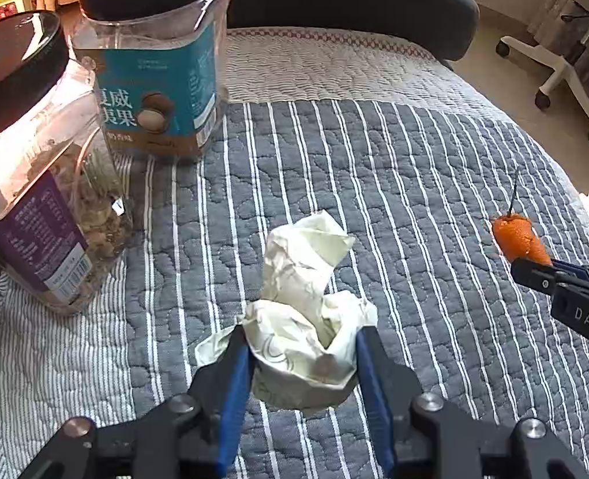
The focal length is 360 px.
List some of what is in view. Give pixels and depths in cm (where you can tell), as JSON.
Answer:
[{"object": "crumpled white paper wrapper", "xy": [303, 312]}, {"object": "grey quilted bedspread", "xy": [378, 162], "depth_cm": 30.9}]

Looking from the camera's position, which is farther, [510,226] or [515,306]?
[515,306]

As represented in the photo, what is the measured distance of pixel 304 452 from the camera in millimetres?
190

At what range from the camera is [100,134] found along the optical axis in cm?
16.2

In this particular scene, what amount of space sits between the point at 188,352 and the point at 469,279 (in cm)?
22.7

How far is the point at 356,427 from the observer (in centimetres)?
20.3

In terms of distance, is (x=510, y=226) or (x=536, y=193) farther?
(x=536, y=193)

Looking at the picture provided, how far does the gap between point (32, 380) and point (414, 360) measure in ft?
0.875

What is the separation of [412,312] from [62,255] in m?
0.236

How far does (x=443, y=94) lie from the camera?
37.5 cm

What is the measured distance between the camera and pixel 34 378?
0.577 feet

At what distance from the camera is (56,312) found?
0.194 m

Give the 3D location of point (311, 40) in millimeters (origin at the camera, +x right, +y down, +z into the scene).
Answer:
(19, -241, 382)

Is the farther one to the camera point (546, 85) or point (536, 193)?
point (546, 85)

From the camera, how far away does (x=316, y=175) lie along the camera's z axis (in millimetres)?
288

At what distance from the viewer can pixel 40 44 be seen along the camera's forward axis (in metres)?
0.098

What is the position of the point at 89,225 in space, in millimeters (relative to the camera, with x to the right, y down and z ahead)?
(-120, -9, 182)

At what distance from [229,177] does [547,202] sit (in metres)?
0.349
